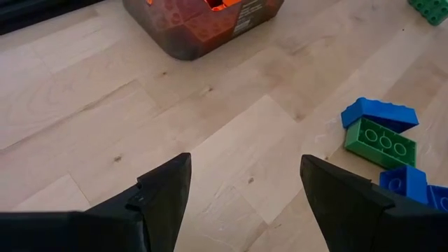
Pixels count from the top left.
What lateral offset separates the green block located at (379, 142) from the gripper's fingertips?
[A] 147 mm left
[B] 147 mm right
B
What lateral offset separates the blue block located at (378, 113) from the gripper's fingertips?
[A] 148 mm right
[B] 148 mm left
A
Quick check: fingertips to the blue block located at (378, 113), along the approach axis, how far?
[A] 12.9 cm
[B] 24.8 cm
A
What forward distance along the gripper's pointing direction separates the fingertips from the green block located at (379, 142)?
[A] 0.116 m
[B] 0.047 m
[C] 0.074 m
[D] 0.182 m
A
